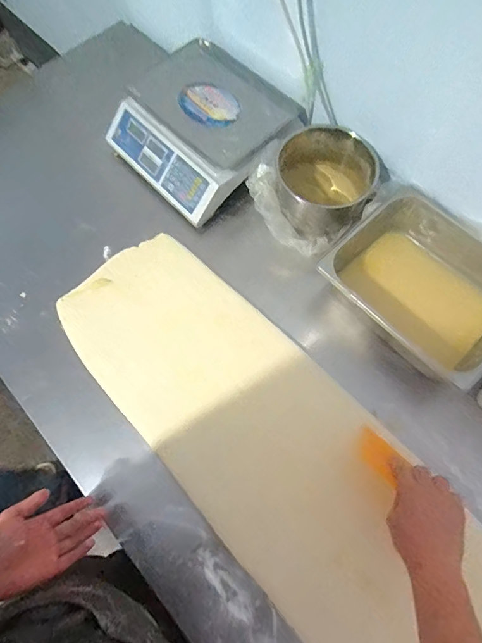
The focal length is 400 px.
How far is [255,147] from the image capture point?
82.6 cm

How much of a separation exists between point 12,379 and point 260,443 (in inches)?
20.46

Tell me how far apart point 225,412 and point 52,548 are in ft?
1.102

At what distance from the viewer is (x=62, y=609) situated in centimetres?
45.2

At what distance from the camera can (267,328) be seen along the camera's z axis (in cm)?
77.8

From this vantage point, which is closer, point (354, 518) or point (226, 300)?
point (354, 518)

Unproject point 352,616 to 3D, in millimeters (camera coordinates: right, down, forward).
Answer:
(168, 444, 603)

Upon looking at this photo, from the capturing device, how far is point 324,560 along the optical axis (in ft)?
2.096

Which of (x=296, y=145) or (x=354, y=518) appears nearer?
(x=354, y=518)

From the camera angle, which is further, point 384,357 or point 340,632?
point 384,357

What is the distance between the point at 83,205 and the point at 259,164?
58.2 cm

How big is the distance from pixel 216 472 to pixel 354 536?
9.86 inches

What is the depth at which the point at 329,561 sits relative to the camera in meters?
0.636

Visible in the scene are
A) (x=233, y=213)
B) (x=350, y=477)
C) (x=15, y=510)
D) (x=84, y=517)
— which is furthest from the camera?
(x=233, y=213)

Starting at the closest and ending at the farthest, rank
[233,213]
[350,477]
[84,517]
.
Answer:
[84,517] → [350,477] → [233,213]

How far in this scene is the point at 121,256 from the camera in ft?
2.794

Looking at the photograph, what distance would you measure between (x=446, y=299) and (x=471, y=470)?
322 mm

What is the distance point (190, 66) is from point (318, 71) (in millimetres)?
310

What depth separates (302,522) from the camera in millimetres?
677

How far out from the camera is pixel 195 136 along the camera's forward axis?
2.791 ft

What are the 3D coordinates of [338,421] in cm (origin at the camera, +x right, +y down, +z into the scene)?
(17.6, 18.1, 72.2)

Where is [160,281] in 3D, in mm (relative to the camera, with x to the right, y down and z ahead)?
(-168, -83, 838)

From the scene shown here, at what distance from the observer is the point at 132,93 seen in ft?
2.993
